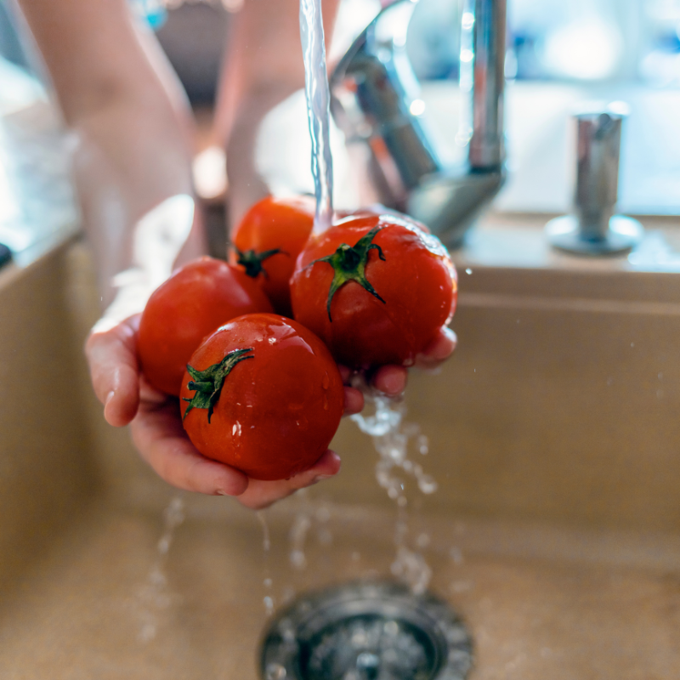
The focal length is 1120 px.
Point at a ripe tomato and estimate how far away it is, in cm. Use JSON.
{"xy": [374, 289], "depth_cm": 44.6}
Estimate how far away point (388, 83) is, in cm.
60.2
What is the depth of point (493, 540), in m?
0.65
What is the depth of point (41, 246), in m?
0.65
